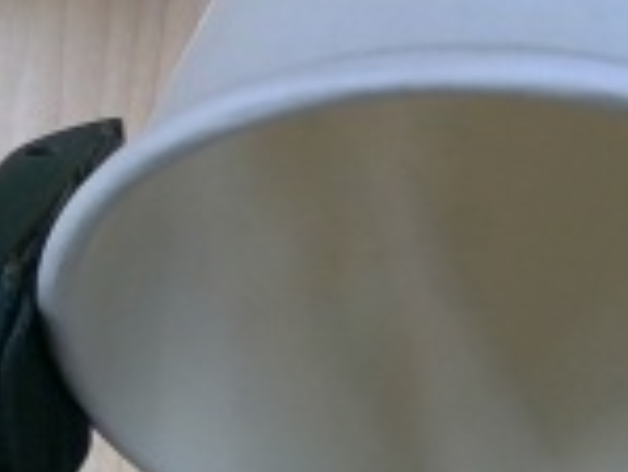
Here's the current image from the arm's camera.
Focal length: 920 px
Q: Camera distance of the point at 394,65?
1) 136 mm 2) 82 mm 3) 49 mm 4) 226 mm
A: 3) 49 mm
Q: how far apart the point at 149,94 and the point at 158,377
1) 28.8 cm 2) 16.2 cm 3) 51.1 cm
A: 2) 16.2 cm
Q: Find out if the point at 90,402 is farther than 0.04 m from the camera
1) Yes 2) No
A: 1) Yes
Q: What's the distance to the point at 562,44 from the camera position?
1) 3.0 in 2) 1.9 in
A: 2) 1.9 in
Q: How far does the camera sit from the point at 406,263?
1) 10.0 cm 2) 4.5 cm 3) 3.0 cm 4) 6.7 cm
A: 1) 10.0 cm
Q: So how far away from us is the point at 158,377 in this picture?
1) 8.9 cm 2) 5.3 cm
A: 1) 8.9 cm
